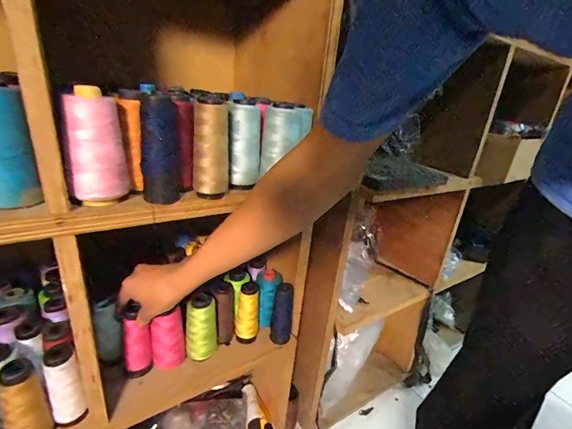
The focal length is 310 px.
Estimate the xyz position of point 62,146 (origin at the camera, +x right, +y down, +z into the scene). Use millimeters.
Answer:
(-206, -63, 285)

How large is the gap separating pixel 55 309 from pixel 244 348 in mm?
308

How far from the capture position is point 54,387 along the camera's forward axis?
0.39 metres

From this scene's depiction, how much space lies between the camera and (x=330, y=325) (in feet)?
2.19

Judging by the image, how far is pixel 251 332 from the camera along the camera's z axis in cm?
56.8

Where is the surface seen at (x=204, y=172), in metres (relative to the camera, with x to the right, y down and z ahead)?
(-0.097, -0.050, 0.365)

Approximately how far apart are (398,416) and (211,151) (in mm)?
907

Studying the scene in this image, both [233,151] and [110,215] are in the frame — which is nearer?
[110,215]

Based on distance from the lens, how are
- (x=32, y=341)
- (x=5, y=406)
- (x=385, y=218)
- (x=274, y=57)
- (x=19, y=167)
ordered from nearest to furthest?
(x=19, y=167) → (x=5, y=406) → (x=32, y=341) → (x=274, y=57) → (x=385, y=218)

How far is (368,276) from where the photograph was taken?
853mm

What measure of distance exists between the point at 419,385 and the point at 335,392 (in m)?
0.32

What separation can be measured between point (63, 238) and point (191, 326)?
26.0 centimetres

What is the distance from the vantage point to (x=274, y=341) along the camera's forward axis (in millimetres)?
607

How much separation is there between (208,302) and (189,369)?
123 millimetres

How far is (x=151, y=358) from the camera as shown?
1.579 ft

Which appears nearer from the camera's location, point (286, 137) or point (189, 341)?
point (286, 137)

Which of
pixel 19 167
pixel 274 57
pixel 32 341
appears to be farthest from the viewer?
pixel 274 57

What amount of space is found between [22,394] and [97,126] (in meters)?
0.32

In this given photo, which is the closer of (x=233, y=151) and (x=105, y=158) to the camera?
(x=105, y=158)

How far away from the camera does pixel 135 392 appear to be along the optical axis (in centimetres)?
47.5

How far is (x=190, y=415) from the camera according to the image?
0.67m

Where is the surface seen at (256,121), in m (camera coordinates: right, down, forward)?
(-0.038, -0.121, 0.398)
